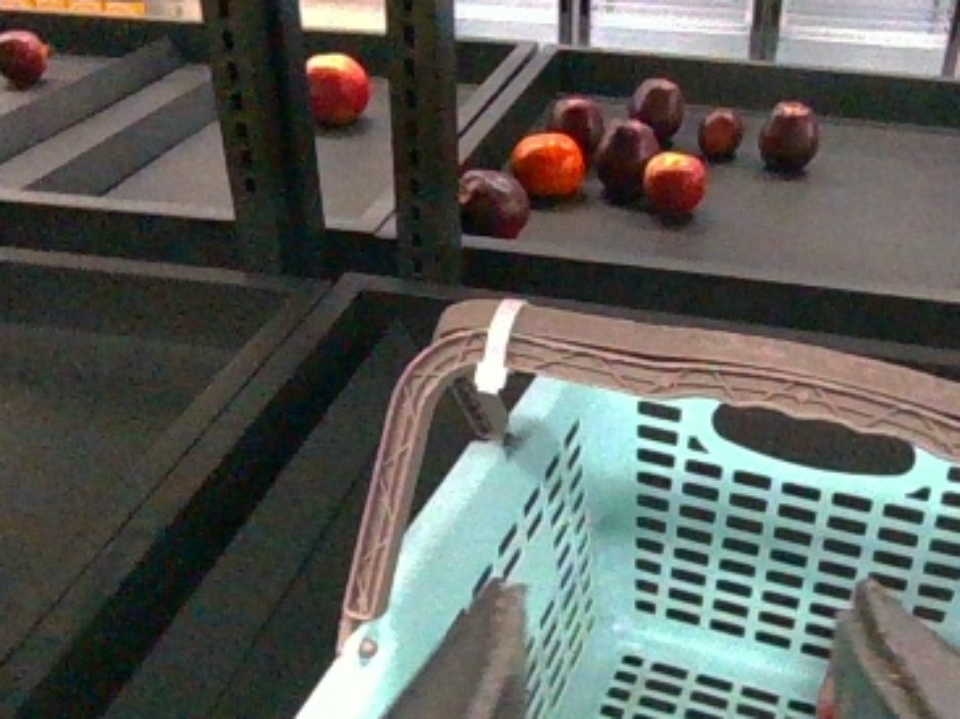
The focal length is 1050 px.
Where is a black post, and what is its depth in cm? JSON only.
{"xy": [428, 95], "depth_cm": 83.7}
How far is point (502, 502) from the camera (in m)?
0.483
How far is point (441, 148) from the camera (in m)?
0.872
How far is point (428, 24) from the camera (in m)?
0.805
